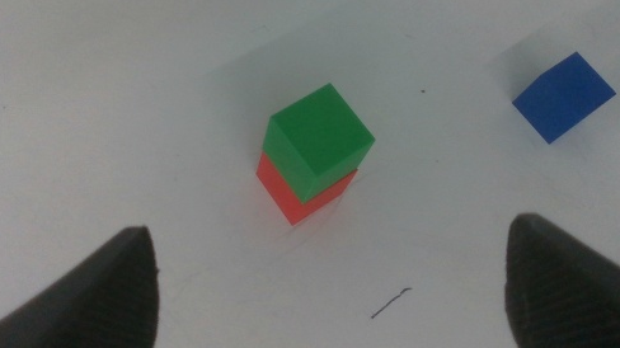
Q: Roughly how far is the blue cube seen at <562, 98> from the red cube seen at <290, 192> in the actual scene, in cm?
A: 25.1 cm
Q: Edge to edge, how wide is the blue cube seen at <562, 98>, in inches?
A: 2.8 in
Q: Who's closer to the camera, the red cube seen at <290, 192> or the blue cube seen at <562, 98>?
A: the red cube
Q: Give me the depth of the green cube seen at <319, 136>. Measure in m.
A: 0.355 m
